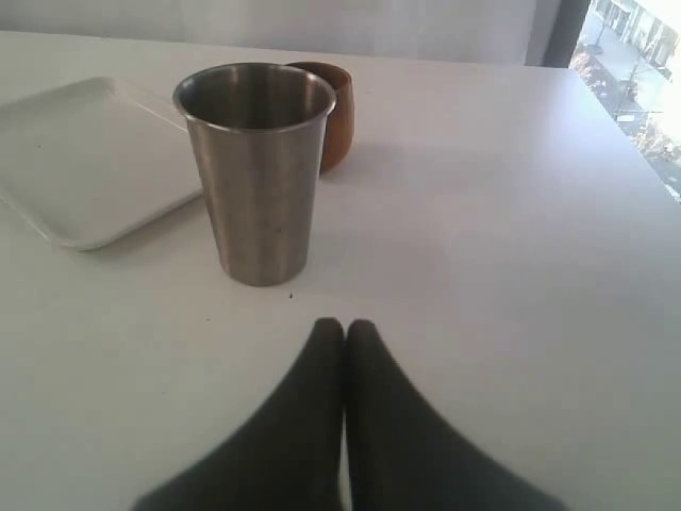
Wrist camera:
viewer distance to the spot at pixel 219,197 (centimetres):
29.9
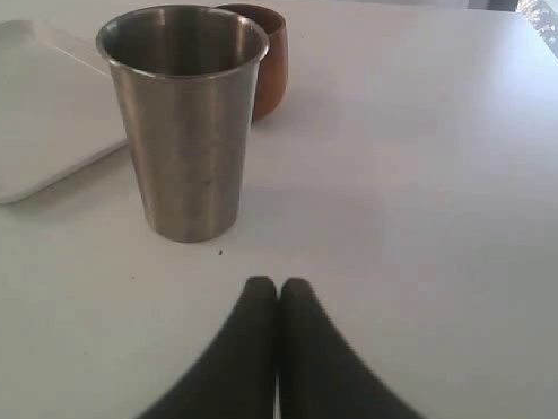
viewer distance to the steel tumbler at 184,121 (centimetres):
27.3
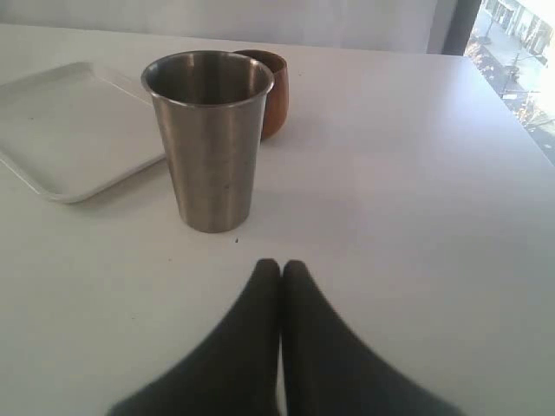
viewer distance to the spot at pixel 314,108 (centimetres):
53.7
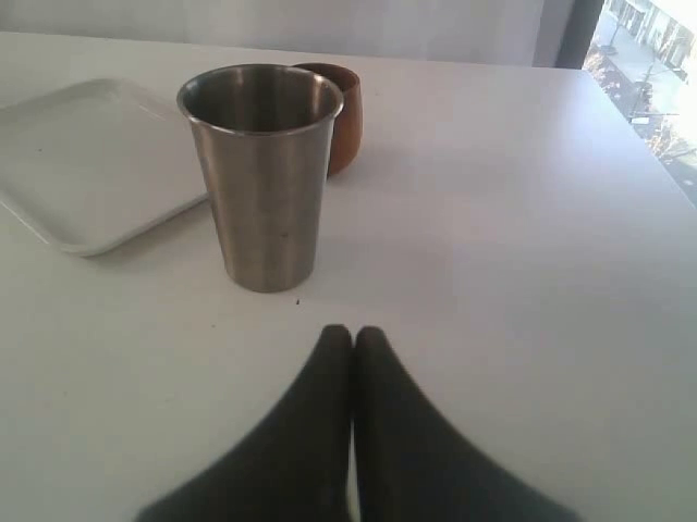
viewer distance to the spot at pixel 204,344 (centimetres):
31.1
